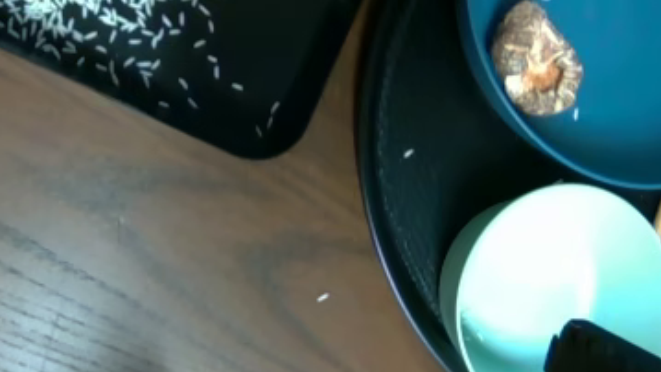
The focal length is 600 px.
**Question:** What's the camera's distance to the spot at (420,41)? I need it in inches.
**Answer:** 12.9in

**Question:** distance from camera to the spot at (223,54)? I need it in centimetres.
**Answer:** 30.3cm

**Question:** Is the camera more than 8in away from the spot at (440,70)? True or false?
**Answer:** true

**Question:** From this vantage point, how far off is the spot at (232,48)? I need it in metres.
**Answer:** 0.304m

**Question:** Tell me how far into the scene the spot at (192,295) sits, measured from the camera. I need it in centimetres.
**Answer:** 30.9cm

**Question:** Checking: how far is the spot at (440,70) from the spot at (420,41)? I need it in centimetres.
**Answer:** 2.0cm

